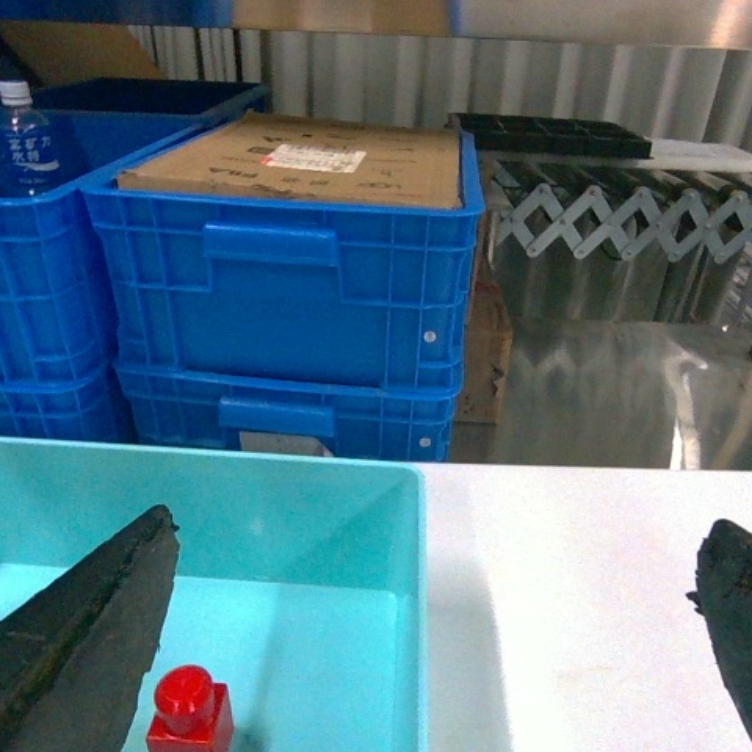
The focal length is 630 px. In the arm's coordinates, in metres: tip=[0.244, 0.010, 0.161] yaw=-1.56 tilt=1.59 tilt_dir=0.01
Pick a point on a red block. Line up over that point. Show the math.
Red block: at (191, 715)
Going straight down, the gripper lands: below the image
Offset right in the image ≈ -0.089 m
Offset up in the image ≈ 0.096 m
Image right, in the arm's axes = (cos(yaw), sin(yaw)) = (cos(-1.56), sin(-1.56)) = (0.011, -1.000)
Image up, in the arm's axes = (-sin(yaw), cos(yaw)) = (1.000, 0.011)
Move = offset right × image right + offset up × image up = -0.089 × (0.011, -1.000) + 0.096 × (1.000, 0.011) = (0.095, 0.090) m
New position = tip + move = (0.244, 0.010) + (0.095, 0.090) = (0.339, 0.100) m
Distance to move = √(0.095² + 0.090²) = 0.131 m
Lined up before the move (within 0.02 m)? 0.131 ≥ 0.02, so no
